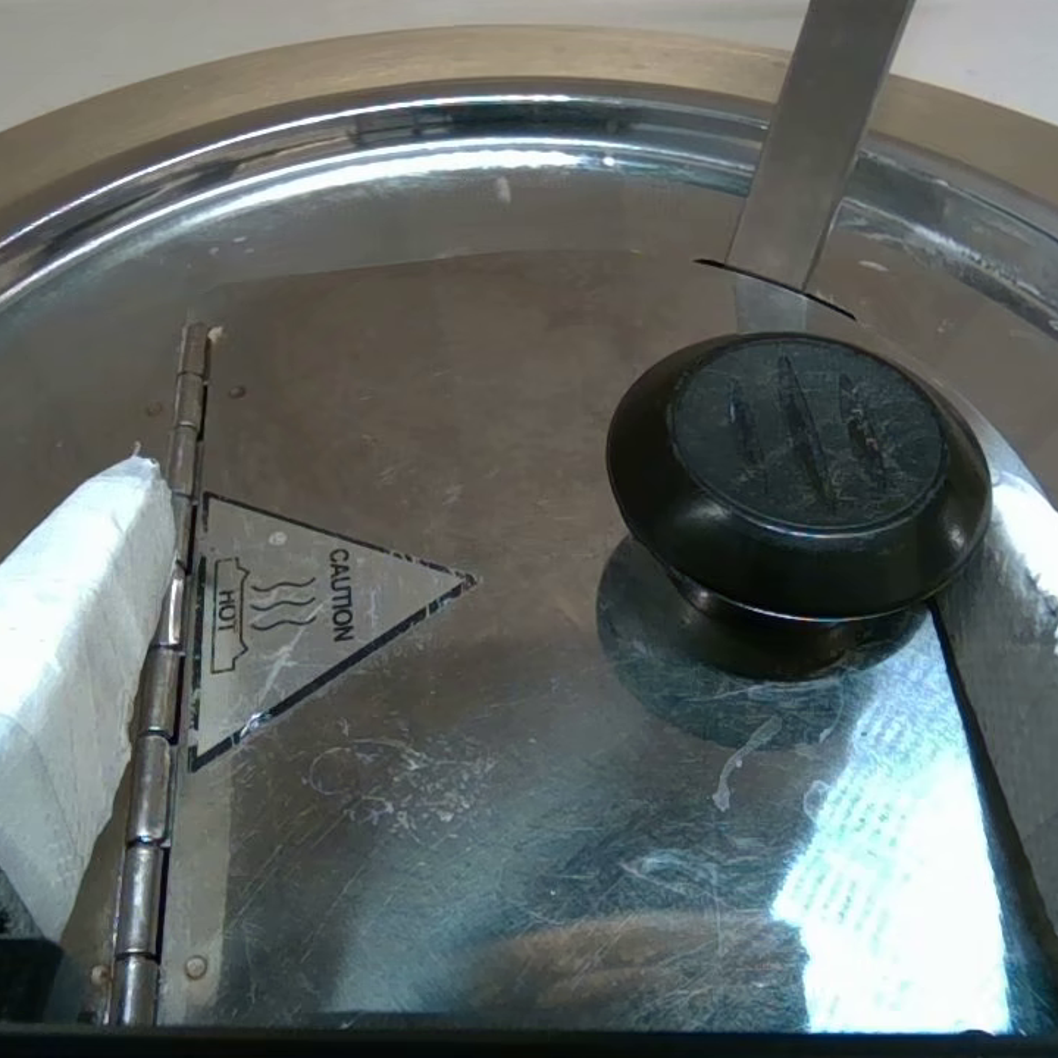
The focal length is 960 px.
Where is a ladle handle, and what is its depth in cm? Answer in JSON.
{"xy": [816, 149], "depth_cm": 15.1}
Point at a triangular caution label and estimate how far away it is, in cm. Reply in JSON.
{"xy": [300, 631], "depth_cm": 13.4}
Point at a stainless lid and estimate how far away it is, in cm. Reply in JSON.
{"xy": [425, 822], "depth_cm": 12.0}
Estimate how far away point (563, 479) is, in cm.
14.9
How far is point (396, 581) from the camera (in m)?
0.14
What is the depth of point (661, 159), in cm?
19.6
